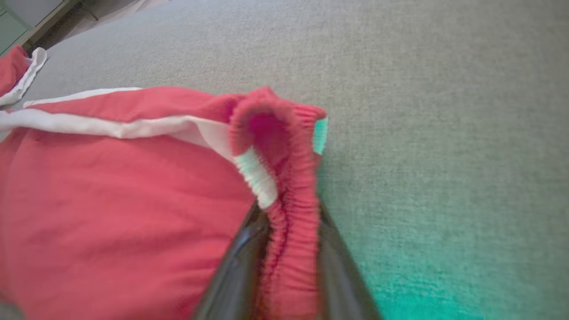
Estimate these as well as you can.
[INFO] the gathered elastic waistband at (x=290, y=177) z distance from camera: 0.087 m
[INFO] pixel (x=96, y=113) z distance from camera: 0.137 m
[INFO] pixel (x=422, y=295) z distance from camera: 0.075 m
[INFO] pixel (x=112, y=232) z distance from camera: 0.104 m
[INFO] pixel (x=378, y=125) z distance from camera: 0.103 m
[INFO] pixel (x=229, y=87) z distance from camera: 0.142 m
